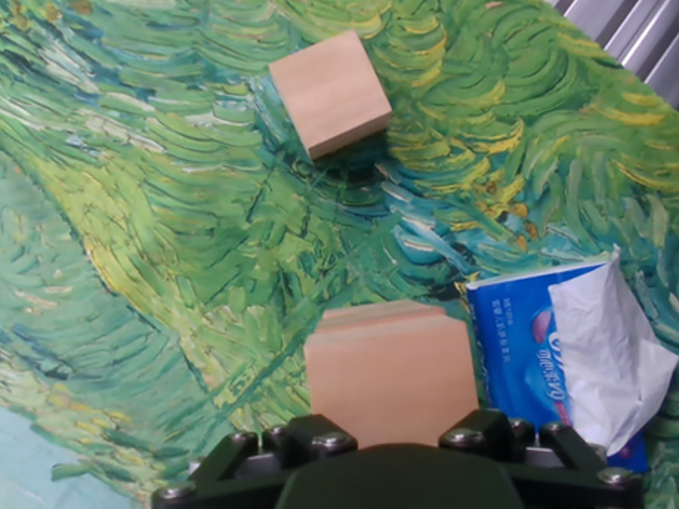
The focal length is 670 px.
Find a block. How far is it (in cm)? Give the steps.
Position in the image: (324, 77)
Opposite edges: (311, 45), (353, 141)
Size in pixels = √((353 − 311)² + (141 − 45)²) = 105 px
Actual size ≈ 6.6 cm
Depth = focal length × actual size / size in pixels = 670 × 6.6 / 105 = 42.1 cm
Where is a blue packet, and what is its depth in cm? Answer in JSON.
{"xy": [509, 299], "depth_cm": 44.3}
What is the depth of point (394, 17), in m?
0.491
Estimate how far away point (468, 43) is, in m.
0.496
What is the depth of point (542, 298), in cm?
44.3
